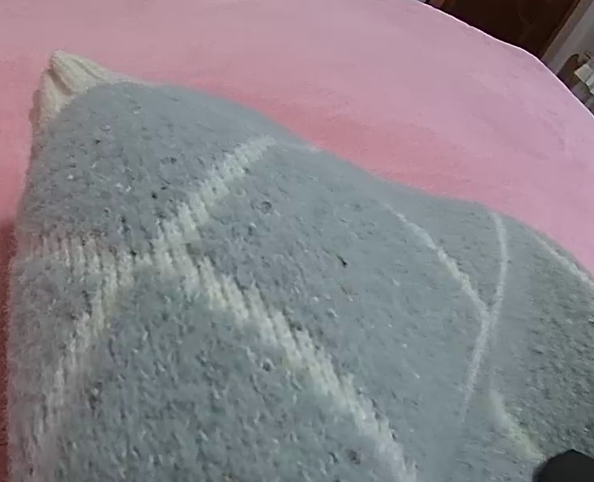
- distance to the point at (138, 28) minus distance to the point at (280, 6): -0.204 m
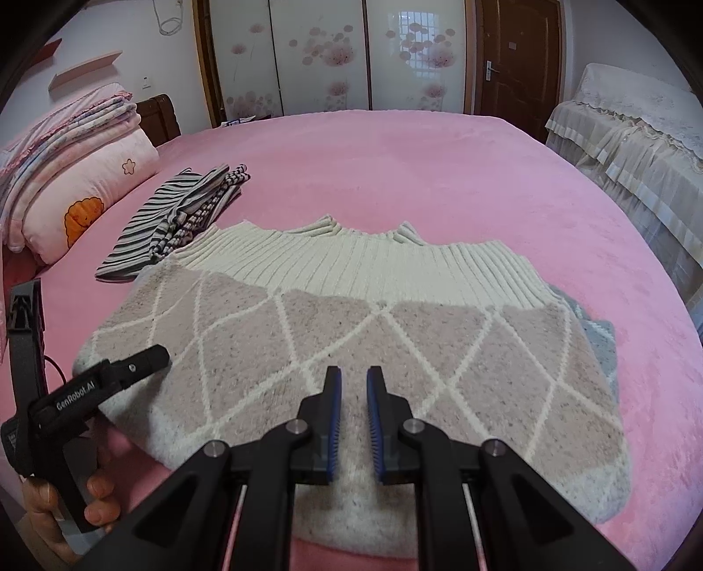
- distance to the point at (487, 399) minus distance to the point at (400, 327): -0.040 m
